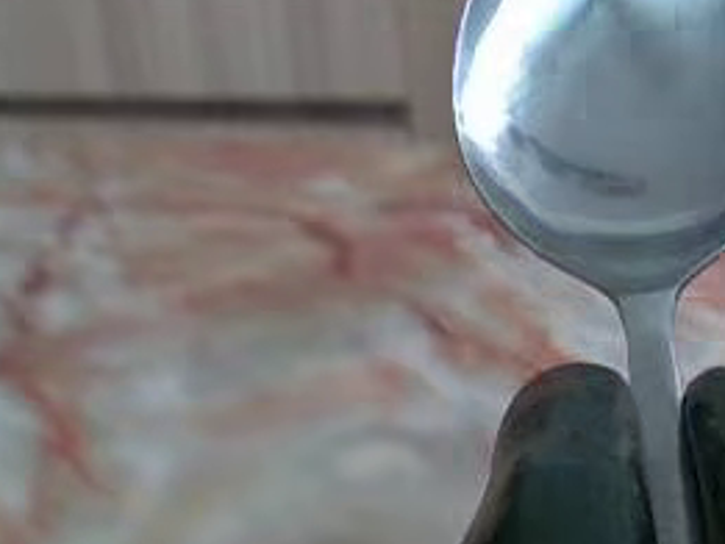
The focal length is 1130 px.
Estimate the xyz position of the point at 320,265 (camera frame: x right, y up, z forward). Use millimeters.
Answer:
(-18, 2, 545)

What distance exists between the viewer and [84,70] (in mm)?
945

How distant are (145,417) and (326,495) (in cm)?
9.0

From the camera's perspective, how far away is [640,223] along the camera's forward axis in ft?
0.41

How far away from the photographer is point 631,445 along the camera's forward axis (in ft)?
0.27

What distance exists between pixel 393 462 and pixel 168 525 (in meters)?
0.07

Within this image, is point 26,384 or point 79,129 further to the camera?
point 79,129

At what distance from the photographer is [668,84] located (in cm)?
12.8

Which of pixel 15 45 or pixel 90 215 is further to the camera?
pixel 15 45

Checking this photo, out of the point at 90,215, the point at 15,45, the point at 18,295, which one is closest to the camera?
the point at 18,295

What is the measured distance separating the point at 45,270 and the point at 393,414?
0.24 metres

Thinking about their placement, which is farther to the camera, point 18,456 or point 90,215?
point 90,215

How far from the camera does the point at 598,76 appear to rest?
13.0cm

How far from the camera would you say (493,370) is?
42.4 cm

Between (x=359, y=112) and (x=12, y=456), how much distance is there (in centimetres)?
52.4

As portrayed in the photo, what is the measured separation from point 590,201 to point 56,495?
0.28 meters

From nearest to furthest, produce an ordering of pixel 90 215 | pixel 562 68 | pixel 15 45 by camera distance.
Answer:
1. pixel 562 68
2. pixel 90 215
3. pixel 15 45

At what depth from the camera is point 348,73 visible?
2.848 feet

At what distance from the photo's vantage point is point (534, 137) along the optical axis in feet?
0.43

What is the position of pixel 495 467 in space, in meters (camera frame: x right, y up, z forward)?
(0.010, -0.015, 0.083)

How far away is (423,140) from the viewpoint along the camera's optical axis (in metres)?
0.88

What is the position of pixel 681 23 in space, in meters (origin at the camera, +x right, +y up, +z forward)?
(0.037, 0.029, 0.129)
